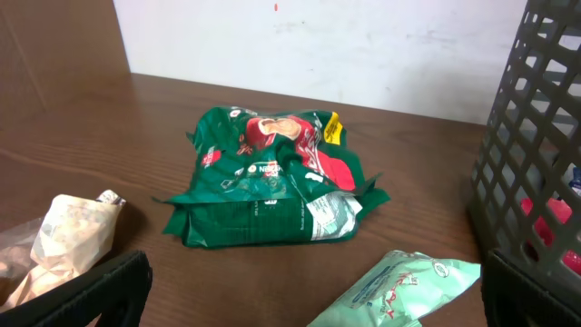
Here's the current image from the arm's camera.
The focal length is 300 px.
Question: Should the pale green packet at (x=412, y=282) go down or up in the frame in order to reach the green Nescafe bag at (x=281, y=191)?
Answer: Up

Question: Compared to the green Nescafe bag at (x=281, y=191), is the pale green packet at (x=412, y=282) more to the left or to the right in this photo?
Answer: Right

